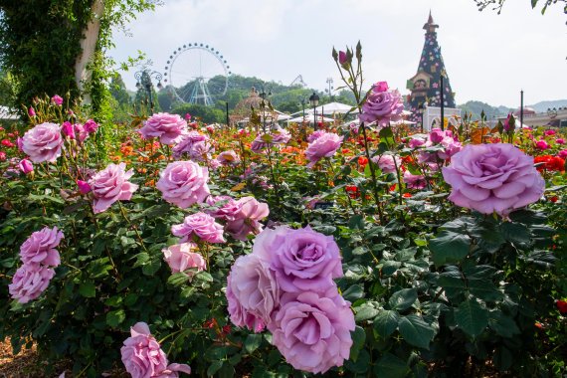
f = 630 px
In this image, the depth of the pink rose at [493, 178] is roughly 72 centimeters.
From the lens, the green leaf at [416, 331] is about 73 centimeters away.
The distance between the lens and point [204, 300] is 79 centimeters.
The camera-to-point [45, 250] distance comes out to 81 centimeters.
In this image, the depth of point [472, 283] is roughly 74 centimeters.
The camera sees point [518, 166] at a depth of 72 centimeters.
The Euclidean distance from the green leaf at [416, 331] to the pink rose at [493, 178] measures 20 centimeters.
